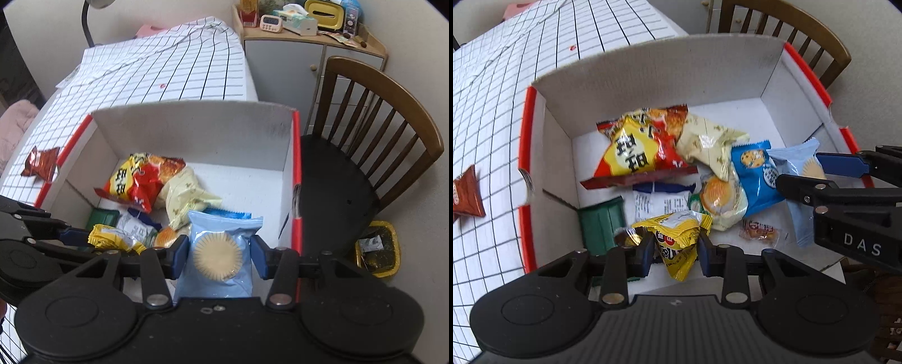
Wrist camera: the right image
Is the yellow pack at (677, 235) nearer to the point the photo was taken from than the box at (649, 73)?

yes

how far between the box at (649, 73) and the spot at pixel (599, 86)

around 54 mm

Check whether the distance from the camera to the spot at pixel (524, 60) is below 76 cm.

yes

